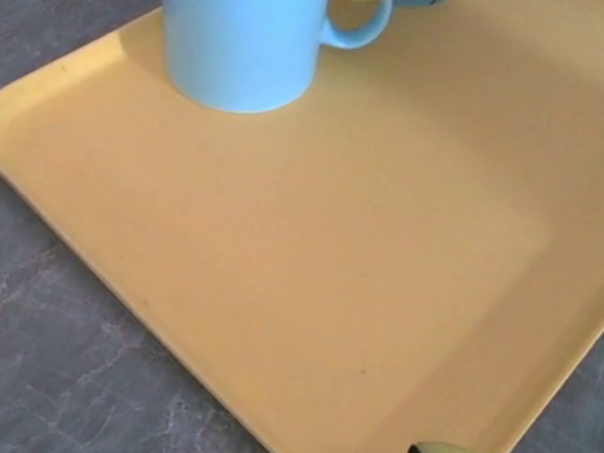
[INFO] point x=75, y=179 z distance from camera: 28.6 centimeters
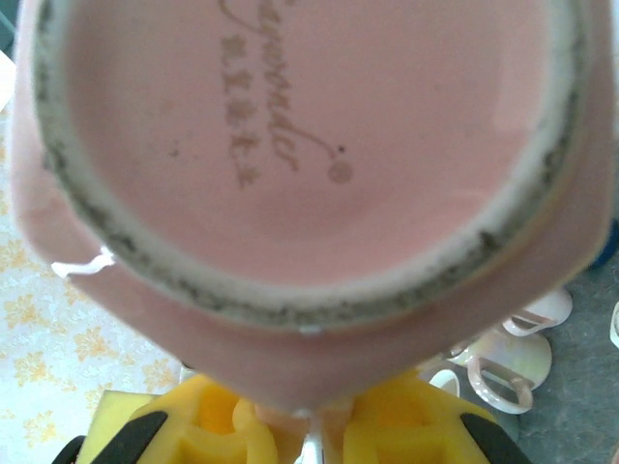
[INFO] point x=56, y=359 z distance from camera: 61.6 centimeters
